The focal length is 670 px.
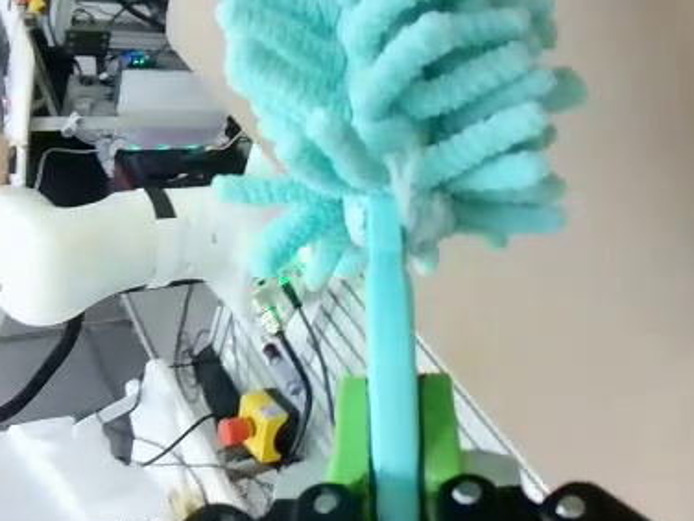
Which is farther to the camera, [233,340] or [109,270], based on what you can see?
[233,340]

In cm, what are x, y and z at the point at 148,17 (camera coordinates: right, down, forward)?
(-62.1, -76.6, 195.9)

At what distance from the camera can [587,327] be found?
0.36 meters

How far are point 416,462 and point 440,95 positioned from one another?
2.85 inches

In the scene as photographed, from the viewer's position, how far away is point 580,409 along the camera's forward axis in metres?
0.37

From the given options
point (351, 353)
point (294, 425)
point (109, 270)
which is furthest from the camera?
point (294, 425)

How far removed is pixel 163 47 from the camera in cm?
199.7

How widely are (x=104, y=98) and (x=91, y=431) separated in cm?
135.0

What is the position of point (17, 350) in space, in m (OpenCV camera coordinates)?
(-1.821, 0.512, 3.402)

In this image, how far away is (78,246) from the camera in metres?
0.61

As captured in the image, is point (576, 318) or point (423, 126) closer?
point (423, 126)

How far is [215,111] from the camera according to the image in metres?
2.15

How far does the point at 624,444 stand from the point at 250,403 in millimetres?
631

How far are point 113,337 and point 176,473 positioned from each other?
2.80m

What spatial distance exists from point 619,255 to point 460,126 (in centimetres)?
23.4

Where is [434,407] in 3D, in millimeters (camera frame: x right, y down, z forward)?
(18, 30, 132)

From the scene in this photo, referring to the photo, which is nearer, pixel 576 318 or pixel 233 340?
pixel 576 318

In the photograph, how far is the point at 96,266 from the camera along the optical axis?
0.63 m

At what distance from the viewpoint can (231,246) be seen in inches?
29.52

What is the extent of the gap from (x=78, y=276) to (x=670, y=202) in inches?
20.33

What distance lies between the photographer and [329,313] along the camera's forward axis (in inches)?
31.06

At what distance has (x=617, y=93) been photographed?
1.068 ft

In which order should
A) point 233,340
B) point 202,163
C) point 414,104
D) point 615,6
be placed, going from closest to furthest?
point 414,104, point 615,6, point 233,340, point 202,163
